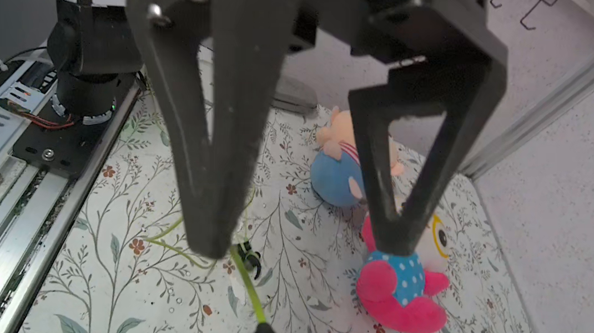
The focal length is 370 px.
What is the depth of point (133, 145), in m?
0.474
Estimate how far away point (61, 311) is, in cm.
33.0
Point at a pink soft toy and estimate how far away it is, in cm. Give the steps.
Location: (398, 285)
Edges: (371, 314), (418, 254)
Size in the image = sqrt((418 - 371)^2 + (314 - 254)^2) = 76 px
Actual size ≈ 9.7 cm
Depth = focal length * actual size / size in the image = 370 * 9.7 / 76 = 47.2 cm
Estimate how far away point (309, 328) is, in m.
0.433
